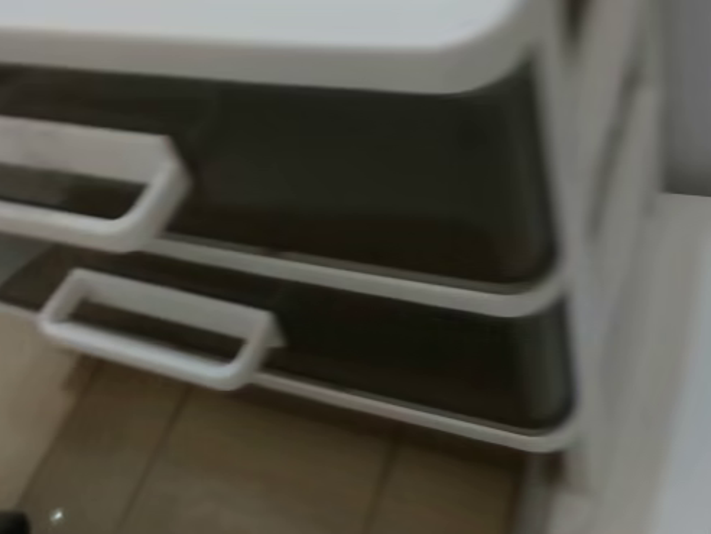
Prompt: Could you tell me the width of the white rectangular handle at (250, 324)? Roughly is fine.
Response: Around 4 cm across.

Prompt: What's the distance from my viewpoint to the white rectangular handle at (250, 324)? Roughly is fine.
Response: It's 38 cm away.

